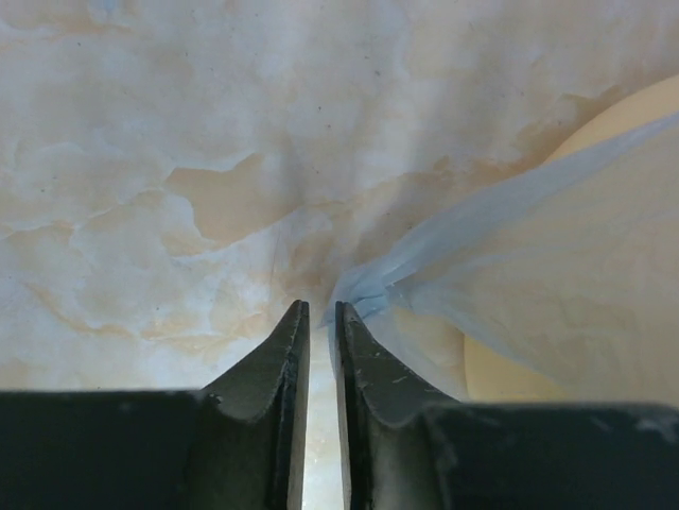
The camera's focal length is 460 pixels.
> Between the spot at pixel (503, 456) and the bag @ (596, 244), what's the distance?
Roughly 19.0 cm.
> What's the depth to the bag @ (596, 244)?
Approximately 19.5 cm.
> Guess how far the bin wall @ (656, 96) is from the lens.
It's about 18.3 cm away.
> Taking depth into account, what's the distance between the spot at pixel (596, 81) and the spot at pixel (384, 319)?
It's about 12.7 cm.
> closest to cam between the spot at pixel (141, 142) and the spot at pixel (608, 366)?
The spot at pixel (141, 142) is in front.
